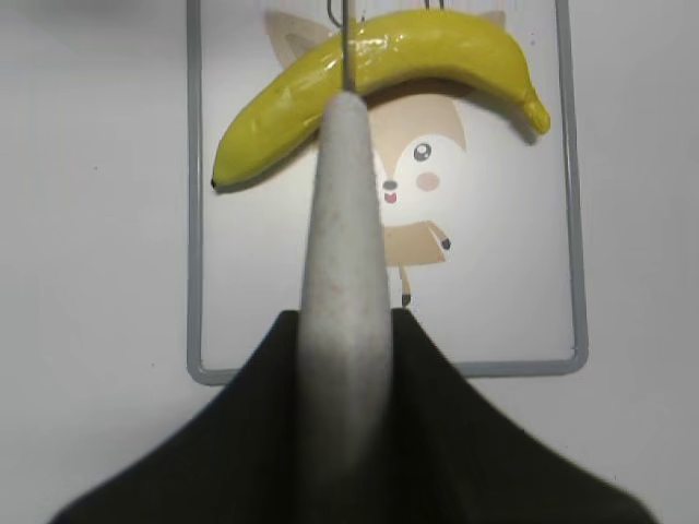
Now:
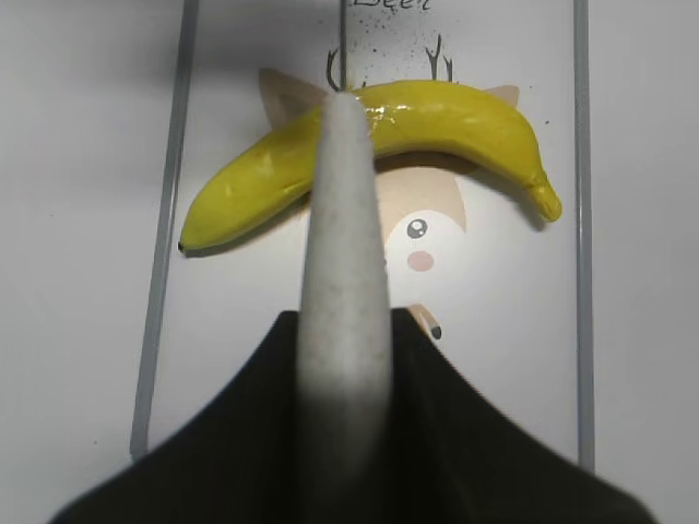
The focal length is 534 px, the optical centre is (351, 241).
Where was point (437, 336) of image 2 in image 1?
[447, 247]
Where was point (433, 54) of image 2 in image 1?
out of view
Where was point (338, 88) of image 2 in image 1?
[338, 25]
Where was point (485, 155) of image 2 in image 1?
[481, 76]
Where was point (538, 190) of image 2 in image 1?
[529, 106]
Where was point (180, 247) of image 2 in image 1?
[213, 183]
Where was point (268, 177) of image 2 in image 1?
[288, 110]
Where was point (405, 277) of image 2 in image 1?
[415, 197]
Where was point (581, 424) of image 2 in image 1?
[576, 307]
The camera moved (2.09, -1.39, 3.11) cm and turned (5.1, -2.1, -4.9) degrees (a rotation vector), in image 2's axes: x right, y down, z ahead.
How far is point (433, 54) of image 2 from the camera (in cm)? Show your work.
Same point in image 1: out of view, so can't triangulate
Depth by eye ~ 29.0 cm
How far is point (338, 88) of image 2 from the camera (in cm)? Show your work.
Same point in image 1: (338, 25)
Lens distortion: small
Corrected for the turn = (338, 25) rotated by (-5.1, 2.1, 4.9) degrees = (374, 79)
Disparity in x = 374 - 338 = 36 px
Pixels from centre = 374 - 351 = 23 px
Depth = (focal length * move right - pixels from centre * move ahead) / disparity = (534 * 2.09 - 23 * 3.11) / 36 = (1116.06 - 71.53) / 36 = 1044.53 / 36 = 29.0 cm
